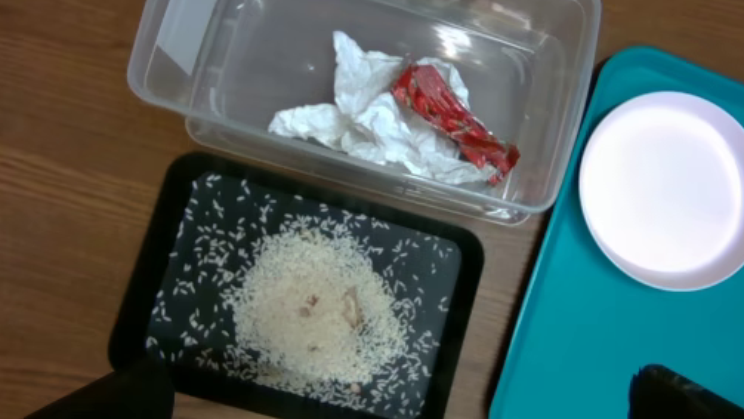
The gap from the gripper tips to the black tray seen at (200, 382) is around 37.3 centimetres.
